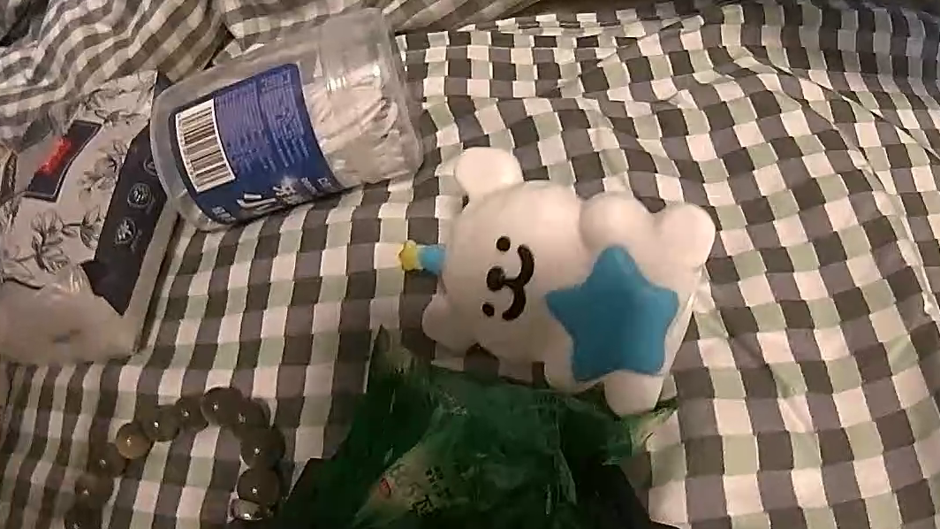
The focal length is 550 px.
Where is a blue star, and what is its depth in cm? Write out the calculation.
Pixel: (622, 317)
Edges: (596, 259), (639, 372)
Apparent size = √((639 - 596)² + (372 - 259)²) = 121 px
Physical size ≈ 2.6 cm
Distance = focal length × physical size / apparent size = 550 × 2.6 / 121 = 11.8 cm
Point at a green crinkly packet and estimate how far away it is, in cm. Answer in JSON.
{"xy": [493, 473], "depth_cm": 10.0}
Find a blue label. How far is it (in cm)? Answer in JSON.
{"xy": [290, 135], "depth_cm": 15.8}
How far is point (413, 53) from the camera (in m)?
0.22
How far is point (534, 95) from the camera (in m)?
0.20
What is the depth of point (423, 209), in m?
0.18
